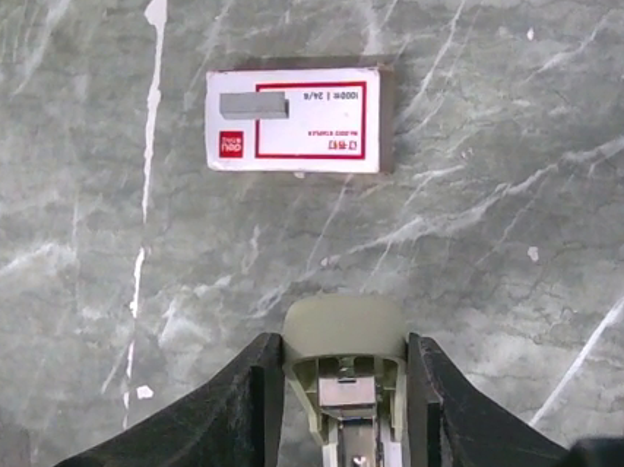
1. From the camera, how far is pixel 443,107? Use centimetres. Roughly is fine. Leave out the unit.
23
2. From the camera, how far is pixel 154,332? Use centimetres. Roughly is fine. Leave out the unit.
28
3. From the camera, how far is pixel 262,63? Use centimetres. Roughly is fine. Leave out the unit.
25
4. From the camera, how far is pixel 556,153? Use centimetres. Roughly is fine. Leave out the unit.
21
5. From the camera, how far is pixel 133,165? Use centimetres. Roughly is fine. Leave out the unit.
28
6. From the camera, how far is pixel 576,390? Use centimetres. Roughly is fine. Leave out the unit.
21
